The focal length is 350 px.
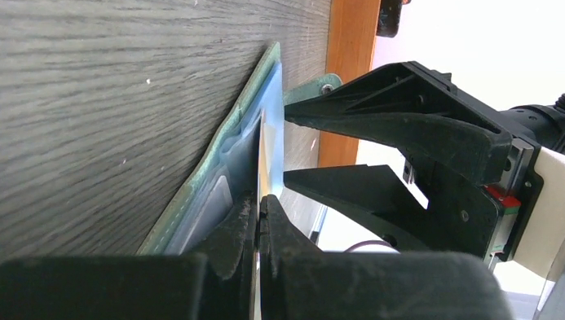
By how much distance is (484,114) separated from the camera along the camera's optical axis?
0.520 feet

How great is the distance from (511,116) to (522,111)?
1.2 cm

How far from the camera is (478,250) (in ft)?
0.569

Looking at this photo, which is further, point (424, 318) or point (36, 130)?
point (36, 130)

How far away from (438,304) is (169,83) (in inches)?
3.38

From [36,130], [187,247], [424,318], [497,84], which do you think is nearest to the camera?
[424,318]

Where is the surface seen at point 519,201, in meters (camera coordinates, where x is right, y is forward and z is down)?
(0.104, 0.159, 0.018)

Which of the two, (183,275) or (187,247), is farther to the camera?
(187,247)

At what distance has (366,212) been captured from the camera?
213mm

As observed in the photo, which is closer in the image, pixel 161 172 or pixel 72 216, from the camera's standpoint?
pixel 72 216

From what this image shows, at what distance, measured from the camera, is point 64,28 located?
0.060 m

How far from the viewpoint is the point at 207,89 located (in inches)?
4.74

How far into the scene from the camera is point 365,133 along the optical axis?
185mm

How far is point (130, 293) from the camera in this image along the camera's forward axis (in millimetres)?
31

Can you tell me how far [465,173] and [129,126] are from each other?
0.135 meters

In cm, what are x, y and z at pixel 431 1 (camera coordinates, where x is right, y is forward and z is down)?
(24.8, 59.7, -26.5)

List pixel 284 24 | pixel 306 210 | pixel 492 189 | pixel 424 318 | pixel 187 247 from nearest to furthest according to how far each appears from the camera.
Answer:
1. pixel 424 318
2. pixel 187 247
3. pixel 492 189
4. pixel 284 24
5. pixel 306 210

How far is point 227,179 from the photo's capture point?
135 mm

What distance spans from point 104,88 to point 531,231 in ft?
0.577

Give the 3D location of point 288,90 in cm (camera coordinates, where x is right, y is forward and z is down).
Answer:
(0.3, 23.0, -4.5)

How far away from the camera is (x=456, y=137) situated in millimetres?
152

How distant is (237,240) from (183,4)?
0.219 feet

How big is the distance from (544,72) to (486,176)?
0.581m
